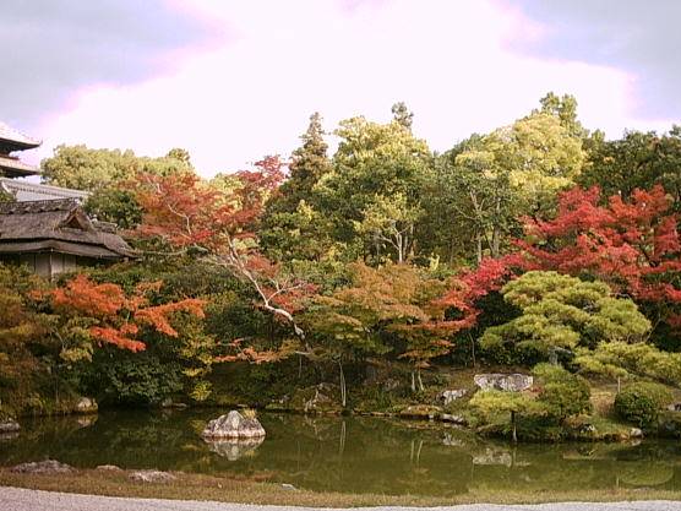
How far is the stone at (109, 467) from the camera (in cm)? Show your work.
Edges: (96, 467), (122, 469)
Actual span ~ 31.7 cm
Span in the image = sqrt((122 - 96)**2 + (469 - 467)**2) = 26 px
Focal length ~ 780 px
Distance = focal length * actual span / span in the image = 780 * 31.7 / 26 = 951.0 cm
